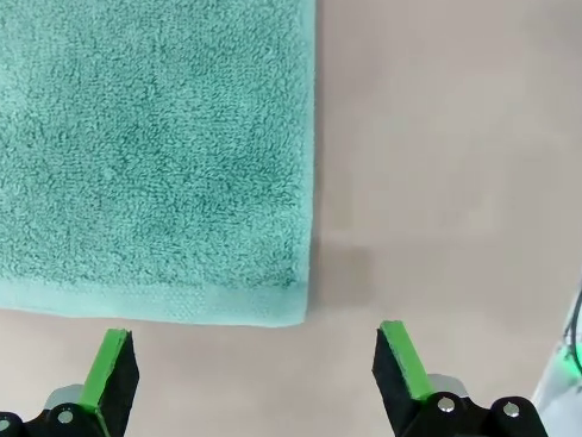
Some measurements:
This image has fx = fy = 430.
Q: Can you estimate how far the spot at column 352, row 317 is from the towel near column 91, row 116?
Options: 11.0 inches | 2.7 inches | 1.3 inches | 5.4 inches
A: 5.4 inches
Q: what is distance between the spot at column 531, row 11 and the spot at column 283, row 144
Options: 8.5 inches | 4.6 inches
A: 4.6 inches
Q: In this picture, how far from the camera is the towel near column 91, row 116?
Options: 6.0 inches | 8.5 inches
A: 6.0 inches
